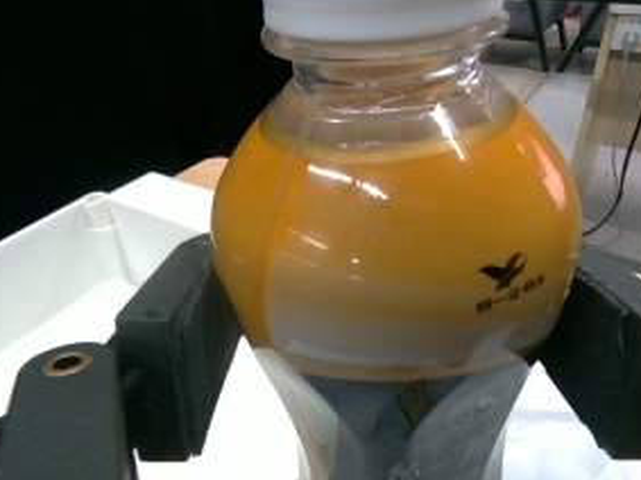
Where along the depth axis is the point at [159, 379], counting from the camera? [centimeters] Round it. Approx. 8 centimeters
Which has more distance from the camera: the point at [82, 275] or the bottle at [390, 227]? The point at [82, 275]
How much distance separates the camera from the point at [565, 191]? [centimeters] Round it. Approx. 7 centimeters
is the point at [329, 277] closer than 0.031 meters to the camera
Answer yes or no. No
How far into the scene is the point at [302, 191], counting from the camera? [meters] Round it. Approx. 0.07 meters
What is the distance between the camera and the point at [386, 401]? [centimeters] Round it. Approx. 8 centimeters
